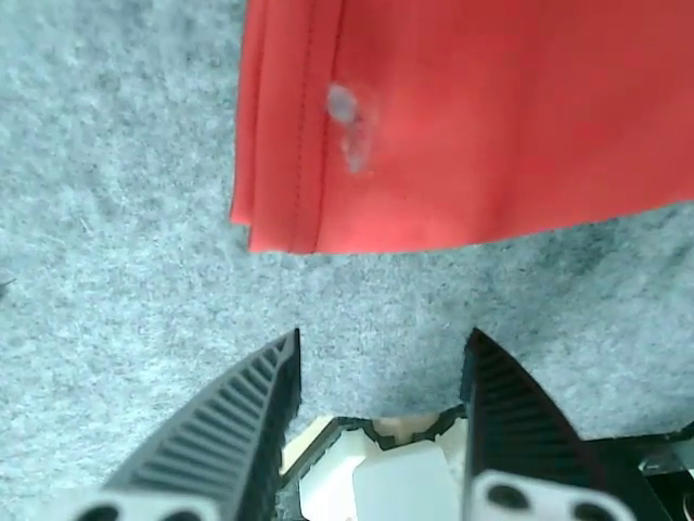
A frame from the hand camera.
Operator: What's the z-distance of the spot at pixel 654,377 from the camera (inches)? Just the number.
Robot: 9.5
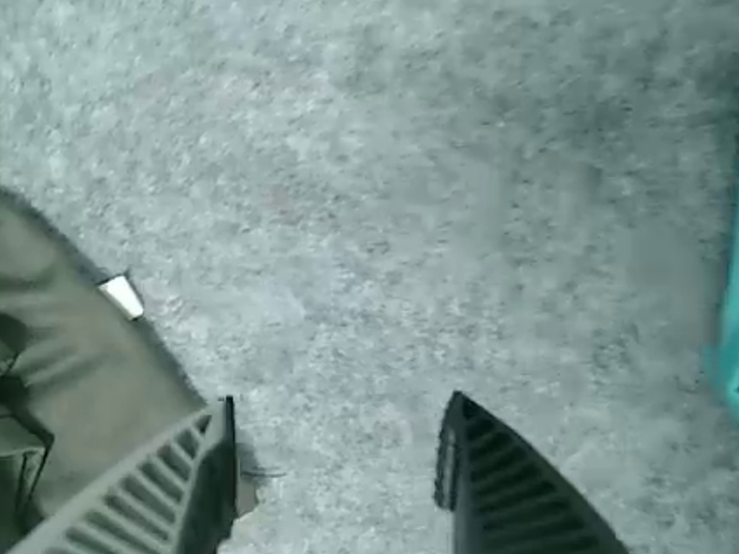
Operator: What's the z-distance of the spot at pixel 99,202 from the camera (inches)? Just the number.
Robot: 9.5
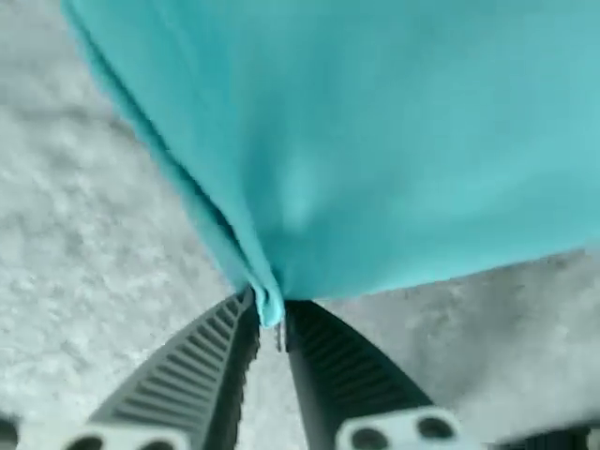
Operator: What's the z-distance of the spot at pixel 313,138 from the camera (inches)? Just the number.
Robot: 4.0
